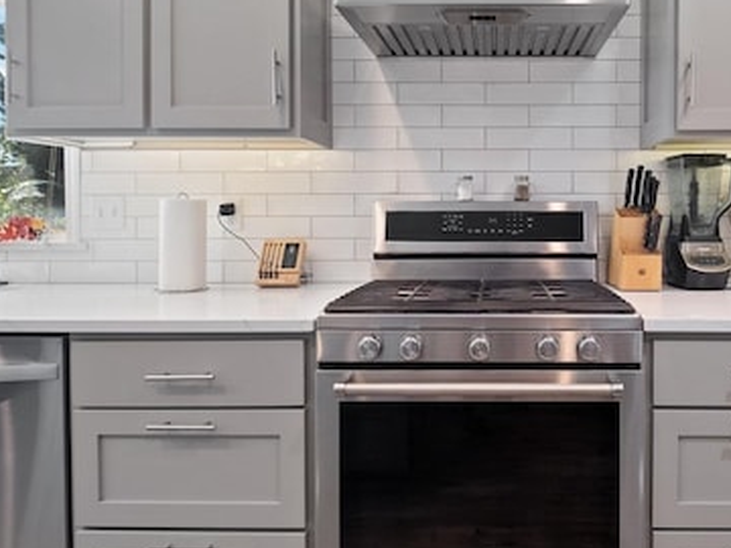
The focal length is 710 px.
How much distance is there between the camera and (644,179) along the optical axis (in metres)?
2.24

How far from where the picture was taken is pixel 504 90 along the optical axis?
7.92 feet

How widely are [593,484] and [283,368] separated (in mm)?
829

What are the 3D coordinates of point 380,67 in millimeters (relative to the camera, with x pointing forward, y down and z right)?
(2485, -732, 59)

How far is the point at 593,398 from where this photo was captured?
166 centimetres

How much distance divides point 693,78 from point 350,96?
1.17m

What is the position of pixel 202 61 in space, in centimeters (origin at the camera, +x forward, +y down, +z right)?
(220, -64, -48)

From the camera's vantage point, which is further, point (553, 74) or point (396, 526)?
point (553, 74)

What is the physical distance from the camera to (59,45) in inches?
88.9

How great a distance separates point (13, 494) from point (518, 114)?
185 centimetres

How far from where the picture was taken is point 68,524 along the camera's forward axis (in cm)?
197

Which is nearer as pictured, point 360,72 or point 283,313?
point 283,313

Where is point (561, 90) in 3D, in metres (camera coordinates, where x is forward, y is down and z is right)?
(2.38, -0.65, 0.69)

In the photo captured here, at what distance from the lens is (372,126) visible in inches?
98.9

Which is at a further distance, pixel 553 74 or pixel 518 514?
pixel 553 74

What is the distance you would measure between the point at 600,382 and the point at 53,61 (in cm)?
185

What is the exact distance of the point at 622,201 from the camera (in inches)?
93.2

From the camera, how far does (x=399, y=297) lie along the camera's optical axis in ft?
6.42

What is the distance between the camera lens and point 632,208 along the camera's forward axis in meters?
2.24

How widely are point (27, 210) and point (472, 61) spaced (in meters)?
1.76

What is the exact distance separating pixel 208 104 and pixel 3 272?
111 cm
